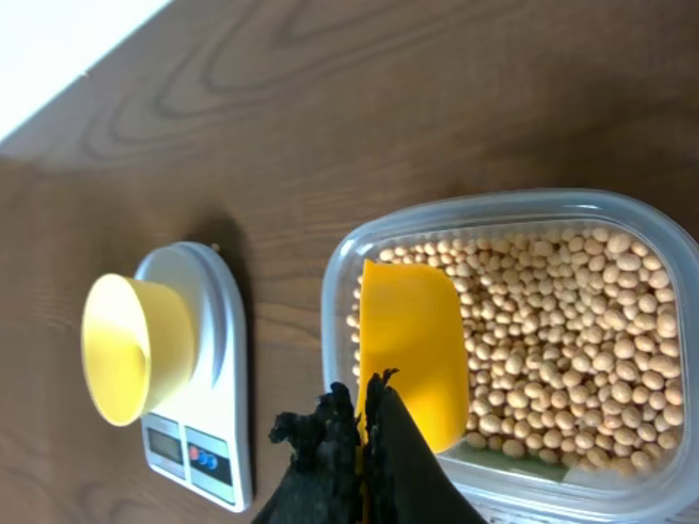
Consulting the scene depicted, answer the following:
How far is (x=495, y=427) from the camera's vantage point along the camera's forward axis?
203 mm

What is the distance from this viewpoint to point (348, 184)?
0.329 m

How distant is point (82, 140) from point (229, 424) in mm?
476

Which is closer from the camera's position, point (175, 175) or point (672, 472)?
point (672, 472)

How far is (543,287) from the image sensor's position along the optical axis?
20.4cm

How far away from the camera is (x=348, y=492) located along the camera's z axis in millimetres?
63

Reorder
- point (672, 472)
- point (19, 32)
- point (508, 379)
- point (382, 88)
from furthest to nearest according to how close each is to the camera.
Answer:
point (19, 32)
point (382, 88)
point (508, 379)
point (672, 472)

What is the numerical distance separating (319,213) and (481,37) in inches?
6.11

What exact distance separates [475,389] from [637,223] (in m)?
0.101

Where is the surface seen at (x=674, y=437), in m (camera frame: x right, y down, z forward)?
(0.112, 0.060, 0.161)

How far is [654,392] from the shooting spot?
0.167 meters

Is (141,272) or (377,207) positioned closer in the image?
(377,207)

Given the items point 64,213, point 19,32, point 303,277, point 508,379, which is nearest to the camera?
point 508,379

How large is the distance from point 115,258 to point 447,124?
0.445 meters

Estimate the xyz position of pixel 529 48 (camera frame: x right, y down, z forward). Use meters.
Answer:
(0.096, -0.114, 0.250)

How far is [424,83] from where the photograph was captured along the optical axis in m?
0.291

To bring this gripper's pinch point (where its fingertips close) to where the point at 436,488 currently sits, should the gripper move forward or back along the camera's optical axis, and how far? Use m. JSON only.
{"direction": "back", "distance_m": 0.033}

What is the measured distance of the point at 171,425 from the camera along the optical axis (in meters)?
0.435

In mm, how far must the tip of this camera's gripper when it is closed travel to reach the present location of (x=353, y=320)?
146

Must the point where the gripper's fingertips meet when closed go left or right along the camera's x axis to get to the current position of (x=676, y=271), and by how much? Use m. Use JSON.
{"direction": "right", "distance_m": 0.104}

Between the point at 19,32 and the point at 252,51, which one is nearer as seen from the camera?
the point at 252,51

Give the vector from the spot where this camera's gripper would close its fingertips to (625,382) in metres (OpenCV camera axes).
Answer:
(0.102, 0.009, 0.077)

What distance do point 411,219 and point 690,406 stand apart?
0.396 feet

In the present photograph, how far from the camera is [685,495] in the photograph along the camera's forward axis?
5.67 inches

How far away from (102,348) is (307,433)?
0.399m

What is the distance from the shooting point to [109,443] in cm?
56.4

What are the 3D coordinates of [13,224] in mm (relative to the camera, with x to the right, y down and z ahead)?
(-598, -66, 830)
